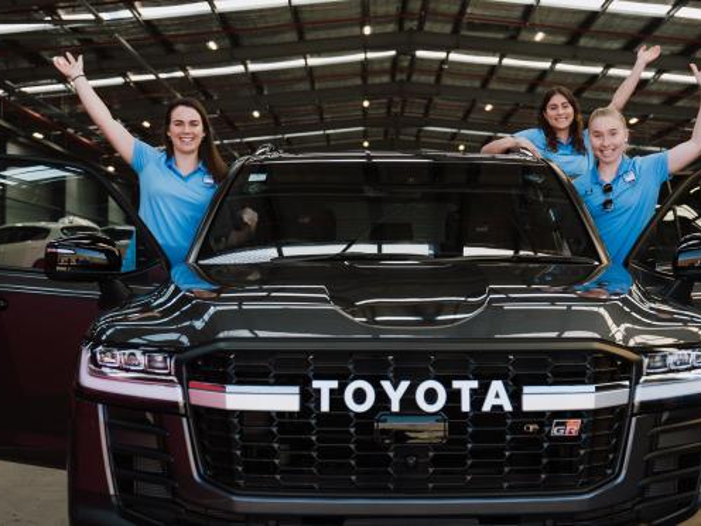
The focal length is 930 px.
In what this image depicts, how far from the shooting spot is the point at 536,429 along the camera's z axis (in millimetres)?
2033

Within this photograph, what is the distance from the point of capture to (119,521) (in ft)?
6.94

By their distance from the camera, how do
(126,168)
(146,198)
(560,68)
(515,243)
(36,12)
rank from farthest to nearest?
(126,168) > (560,68) > (36,12) > (146,198) > (515,243)

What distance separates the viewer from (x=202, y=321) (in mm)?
2147

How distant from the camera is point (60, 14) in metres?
14.7

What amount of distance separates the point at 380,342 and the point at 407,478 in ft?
0.99

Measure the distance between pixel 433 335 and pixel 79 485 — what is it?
89 cm

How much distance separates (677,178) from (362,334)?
3100mm

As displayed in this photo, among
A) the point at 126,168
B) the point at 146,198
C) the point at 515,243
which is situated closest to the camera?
the point at 515,243

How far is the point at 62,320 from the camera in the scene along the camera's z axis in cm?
320

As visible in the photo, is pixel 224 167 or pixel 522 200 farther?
pixel 224 167

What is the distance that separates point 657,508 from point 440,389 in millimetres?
579

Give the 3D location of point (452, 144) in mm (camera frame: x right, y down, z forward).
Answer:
(3528, -4064, 31729)

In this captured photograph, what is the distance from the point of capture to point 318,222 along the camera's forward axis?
3.01m

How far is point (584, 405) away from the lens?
2020 mm

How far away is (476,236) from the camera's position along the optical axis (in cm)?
295

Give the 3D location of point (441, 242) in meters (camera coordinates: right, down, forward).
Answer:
(0.29, -0.07, 2.94)

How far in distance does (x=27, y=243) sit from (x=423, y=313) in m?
4.12

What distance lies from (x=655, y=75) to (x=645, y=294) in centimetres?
1863

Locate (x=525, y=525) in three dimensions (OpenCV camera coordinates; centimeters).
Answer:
(37, 56, 197)

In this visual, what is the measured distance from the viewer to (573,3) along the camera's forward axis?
15.7 m

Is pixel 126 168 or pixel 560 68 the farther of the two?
pixel 126 168

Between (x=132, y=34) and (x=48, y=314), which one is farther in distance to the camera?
(x=132, y=34)
